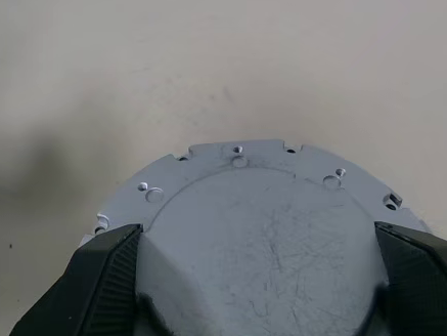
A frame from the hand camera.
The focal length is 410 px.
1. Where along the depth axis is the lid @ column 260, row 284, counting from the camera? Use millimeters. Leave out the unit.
87
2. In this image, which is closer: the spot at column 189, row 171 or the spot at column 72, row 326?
spot at column 72, row 326
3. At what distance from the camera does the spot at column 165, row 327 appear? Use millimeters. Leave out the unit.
83
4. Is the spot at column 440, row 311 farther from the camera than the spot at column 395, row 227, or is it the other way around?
spot at column 395, row 227
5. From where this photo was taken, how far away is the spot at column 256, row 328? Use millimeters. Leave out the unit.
81
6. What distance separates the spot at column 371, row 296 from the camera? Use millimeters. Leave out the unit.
85
